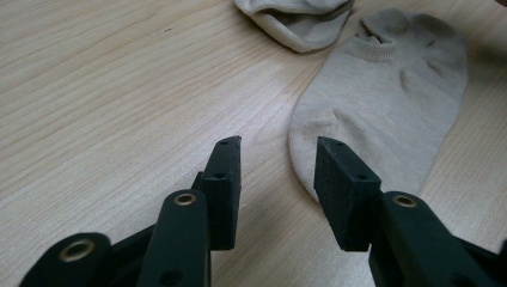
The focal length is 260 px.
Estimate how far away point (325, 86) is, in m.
0.168
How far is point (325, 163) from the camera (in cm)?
9.2
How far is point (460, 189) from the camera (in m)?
0.143
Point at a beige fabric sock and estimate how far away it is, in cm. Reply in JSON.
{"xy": [379, 103], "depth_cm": 16.3}
